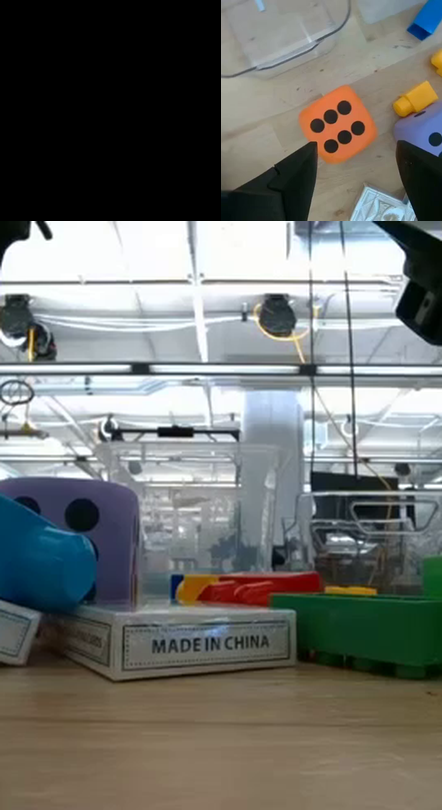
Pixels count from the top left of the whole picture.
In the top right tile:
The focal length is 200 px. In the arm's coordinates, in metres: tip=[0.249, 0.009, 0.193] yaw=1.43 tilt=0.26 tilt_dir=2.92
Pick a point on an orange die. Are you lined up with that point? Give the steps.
Orange die: at (337, 124)
Where the gripper would land: (344, 120)
Error right in the picture ~ -0.008 m
Error up in the picture ~ -0.006 m
Picture right, in the arm's axes = (cos(yaw), sin(yaw)) = (cos(1.43), sin(1.43)) = (0.140, 0.990)
Picture up, in the arm's axes = (-sin(yaw), cos(yaw)) = (-0.990, 0.140)
Move = error right * picture right + error up * picture up = -0.008 * (0.140, 0.990) + (-0.006) * (-0.990, 0.140) = (0.005, -0.009) m
Target = tip + move = (0.249, 0.009) + (0.005, -0.009) = (0.254, 0.000) m
Length of the move = sqrt(0.005**2 + (-0.009)**2) = 0.010 m
Lined up (within 0.02 m)? 0.010 < 0.02, so yes
